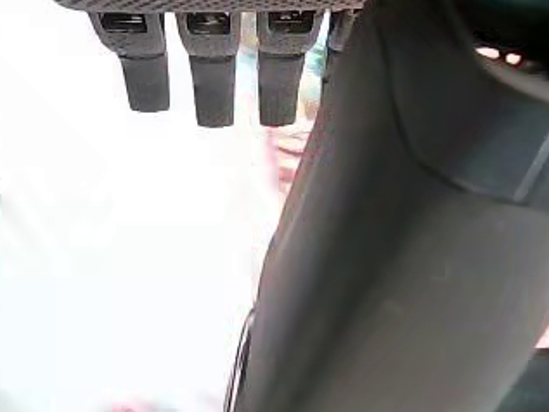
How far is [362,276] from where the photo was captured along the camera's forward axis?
64mm

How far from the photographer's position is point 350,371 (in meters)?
0.073

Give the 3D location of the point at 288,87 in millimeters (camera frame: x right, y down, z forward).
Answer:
(4, -40, 172)

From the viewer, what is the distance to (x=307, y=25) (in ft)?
0.411

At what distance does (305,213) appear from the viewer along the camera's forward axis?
0.231ft

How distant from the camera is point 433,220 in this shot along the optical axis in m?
0.056

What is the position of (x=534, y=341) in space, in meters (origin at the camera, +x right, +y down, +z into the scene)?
(0.032, 0.017, 0.069)

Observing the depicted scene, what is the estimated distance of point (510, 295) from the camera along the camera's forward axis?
0.200 feet

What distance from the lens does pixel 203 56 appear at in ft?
0.490

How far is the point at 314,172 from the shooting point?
6.8 centimetres

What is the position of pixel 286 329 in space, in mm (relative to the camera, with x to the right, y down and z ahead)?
(1, 18, 78)

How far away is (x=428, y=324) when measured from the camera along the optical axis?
0.065 meters
